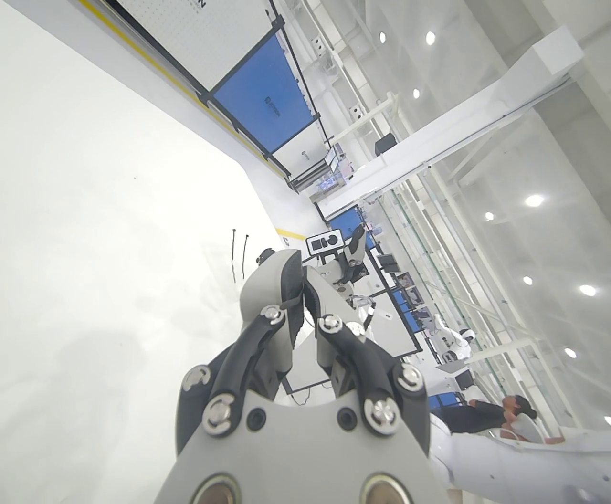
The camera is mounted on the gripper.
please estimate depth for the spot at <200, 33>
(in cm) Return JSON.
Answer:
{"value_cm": 157.3}
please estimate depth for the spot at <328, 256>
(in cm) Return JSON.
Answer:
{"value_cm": 38.1}
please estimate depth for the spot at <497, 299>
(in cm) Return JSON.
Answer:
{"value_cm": 391.5}
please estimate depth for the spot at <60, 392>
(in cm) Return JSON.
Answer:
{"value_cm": 15.7}
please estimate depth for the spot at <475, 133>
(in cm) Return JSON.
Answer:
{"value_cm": 233.2}
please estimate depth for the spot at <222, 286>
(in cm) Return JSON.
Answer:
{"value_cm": 37.5}
